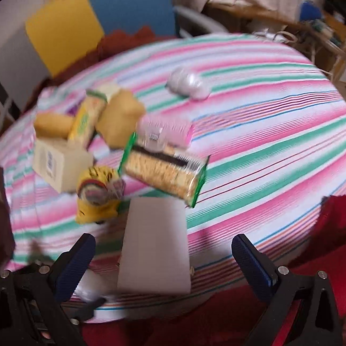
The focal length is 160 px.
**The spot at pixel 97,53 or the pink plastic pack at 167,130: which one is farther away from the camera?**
spot at pixel 97,53

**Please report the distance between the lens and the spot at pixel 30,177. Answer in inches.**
9.0

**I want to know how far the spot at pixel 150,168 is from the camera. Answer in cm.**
17.1

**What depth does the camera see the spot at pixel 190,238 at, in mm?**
161

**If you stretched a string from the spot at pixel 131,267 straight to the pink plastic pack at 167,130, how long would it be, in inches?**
5.2

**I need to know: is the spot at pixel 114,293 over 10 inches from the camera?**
no

